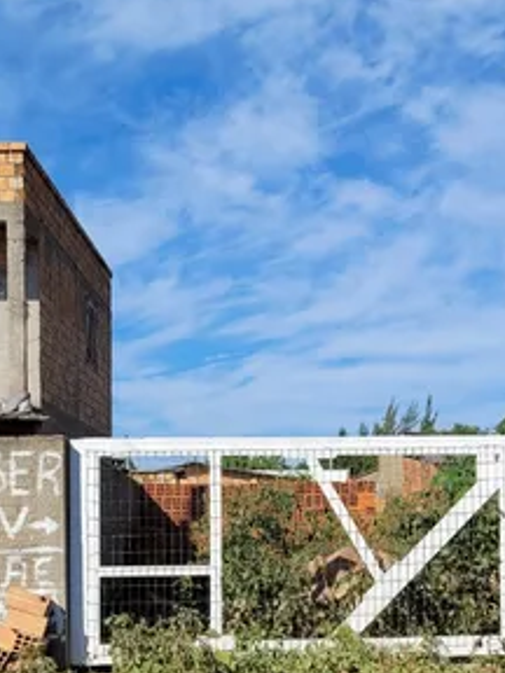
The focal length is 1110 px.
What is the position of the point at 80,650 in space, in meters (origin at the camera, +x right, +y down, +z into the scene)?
(-1.30, 2.36, 8.13)

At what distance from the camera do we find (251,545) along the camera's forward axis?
8.21m

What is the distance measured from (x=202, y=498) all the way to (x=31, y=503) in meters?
1.29

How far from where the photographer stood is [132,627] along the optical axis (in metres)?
7.97

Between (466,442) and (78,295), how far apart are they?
9833mm

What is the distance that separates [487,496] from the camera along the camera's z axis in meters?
8.28

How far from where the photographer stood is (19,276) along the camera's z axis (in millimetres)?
14155

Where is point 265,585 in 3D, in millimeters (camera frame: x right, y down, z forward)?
(94, 1848, 8066)

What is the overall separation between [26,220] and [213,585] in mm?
7640

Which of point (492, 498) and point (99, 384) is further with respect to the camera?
point (99, 384)

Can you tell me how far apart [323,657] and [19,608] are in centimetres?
230

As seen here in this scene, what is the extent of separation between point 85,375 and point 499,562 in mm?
10011

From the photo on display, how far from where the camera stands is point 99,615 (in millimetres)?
8156

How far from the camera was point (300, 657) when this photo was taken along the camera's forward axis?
7.34 meters

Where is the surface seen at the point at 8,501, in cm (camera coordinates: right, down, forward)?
(-185, 125, 836)

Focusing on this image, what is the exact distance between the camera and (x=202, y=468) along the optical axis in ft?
27.9

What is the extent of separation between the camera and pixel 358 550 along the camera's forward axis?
319 inches

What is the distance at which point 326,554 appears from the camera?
8251mm

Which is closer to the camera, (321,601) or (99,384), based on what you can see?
(321,601)

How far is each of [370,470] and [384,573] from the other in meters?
0.82
